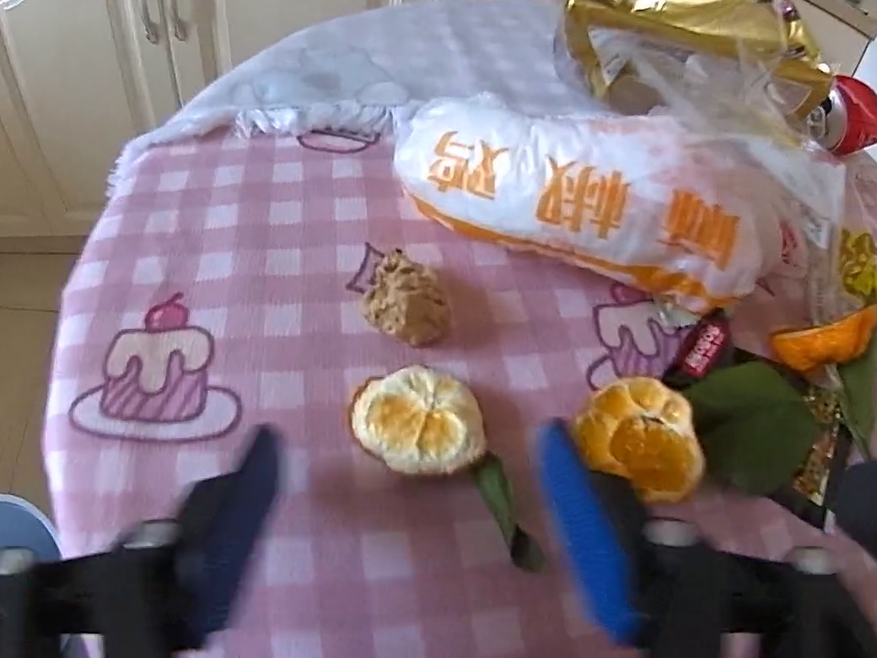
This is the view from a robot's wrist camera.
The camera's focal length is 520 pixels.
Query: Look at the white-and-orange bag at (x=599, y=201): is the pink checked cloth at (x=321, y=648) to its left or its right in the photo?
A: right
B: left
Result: B: left
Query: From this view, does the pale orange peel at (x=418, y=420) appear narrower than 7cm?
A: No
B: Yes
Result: B: Yes
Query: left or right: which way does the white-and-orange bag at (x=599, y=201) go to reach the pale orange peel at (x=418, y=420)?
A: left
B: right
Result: A: left
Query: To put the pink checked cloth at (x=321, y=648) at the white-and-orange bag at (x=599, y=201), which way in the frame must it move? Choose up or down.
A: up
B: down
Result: A: up
